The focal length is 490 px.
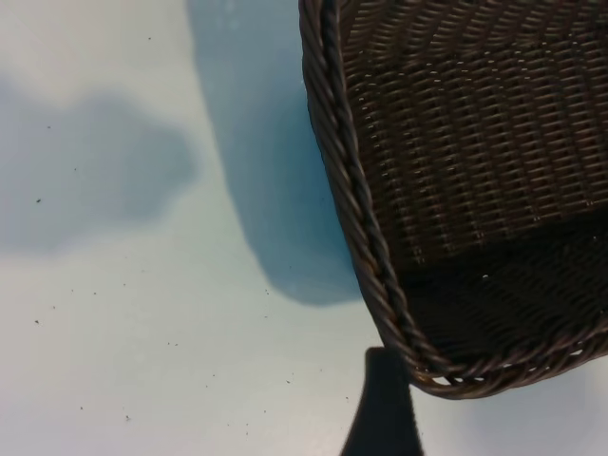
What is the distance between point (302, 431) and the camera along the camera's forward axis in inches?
11.94

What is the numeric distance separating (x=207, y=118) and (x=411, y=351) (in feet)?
0.63

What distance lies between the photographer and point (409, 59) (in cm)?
33.2

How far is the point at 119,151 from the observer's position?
0.976ft

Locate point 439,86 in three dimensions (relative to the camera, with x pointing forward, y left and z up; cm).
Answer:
(34.1, -8.9, 8.9)

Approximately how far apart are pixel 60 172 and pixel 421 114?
0.23 metres

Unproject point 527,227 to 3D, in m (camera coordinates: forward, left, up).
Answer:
(0.343, -0.151, -0.008)

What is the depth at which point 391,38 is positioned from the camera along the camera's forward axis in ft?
1.02

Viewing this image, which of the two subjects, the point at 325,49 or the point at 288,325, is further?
the point at 288,325

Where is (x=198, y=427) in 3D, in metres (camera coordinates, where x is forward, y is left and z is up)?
(0.287, 0.065, -0.123)

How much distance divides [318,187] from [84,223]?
0.14 m

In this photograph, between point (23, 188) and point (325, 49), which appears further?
point (23, 188)

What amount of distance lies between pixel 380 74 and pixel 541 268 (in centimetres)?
16.3

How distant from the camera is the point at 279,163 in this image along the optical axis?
325 millimetres

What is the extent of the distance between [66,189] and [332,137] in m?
0.17

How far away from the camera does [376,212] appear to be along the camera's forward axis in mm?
322

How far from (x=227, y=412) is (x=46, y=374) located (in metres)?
0.10

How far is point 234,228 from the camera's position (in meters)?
0.31

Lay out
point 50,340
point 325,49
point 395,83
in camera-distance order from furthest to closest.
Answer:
point 395,83
point 50,340
point 325,49

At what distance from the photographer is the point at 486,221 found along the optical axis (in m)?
0.34

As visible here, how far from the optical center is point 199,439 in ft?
0.94

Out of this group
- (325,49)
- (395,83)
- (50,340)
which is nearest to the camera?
(325,49)
